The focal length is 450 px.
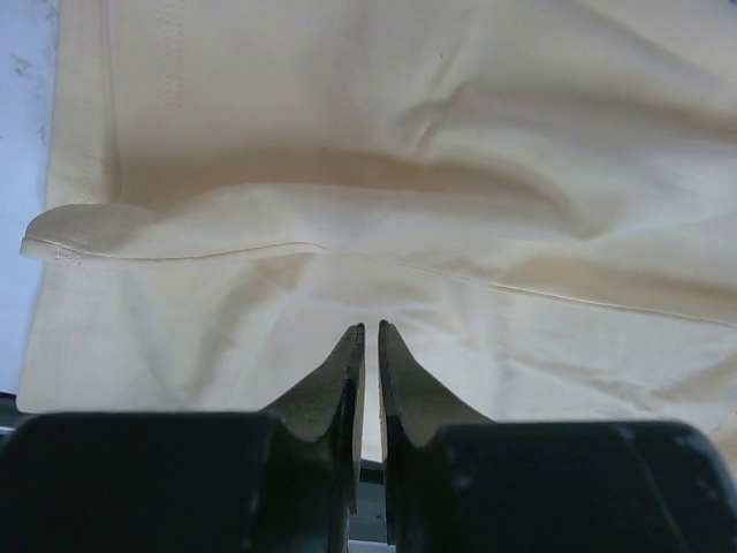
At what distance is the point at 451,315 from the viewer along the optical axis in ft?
0.81

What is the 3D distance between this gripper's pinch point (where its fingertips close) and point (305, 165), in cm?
7.7

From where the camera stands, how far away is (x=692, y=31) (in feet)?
0.53

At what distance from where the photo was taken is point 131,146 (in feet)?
0.56

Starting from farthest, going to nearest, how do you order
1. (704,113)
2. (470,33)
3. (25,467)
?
(704,113), (470,33), (25,467)

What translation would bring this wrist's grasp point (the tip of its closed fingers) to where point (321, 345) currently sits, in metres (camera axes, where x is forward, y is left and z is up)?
(0.105, 0.028, -0.019)

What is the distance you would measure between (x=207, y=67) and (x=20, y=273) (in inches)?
5.46

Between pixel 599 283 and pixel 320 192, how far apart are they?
0.512ft

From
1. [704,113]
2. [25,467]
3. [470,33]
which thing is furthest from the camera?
[704,113]

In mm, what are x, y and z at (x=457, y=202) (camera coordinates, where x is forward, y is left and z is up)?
(196, -36, 33)

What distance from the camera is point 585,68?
0.17 metres

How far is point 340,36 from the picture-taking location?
0.15 m

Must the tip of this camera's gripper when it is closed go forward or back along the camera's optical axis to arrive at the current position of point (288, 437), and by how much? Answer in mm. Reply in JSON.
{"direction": "back", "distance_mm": 109}

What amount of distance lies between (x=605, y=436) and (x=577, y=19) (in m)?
0.17

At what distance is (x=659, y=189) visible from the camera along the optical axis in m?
0.20

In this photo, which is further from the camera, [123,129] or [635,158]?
[635,158]

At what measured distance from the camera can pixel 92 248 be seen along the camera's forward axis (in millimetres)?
152

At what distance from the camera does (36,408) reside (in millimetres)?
275

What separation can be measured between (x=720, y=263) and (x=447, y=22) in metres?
0.19

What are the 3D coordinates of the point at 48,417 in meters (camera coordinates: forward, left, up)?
(0.034, 0.025, -0.011)

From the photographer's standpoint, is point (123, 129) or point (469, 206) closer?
point (123, 129)

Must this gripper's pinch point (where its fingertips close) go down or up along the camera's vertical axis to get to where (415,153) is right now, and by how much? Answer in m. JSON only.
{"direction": "up", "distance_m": 0.069}

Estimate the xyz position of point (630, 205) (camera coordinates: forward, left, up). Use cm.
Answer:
(20.5, -11.7, 3.3)

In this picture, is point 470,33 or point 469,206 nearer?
point 470,33

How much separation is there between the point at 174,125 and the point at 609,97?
0.547ft

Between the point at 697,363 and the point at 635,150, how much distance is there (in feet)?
0.62

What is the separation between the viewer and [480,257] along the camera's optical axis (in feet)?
0.72
